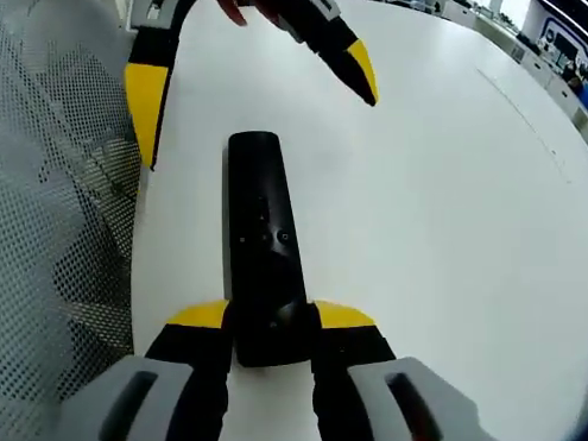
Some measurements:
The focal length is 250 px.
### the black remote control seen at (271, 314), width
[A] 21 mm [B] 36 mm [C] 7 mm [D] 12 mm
[B]

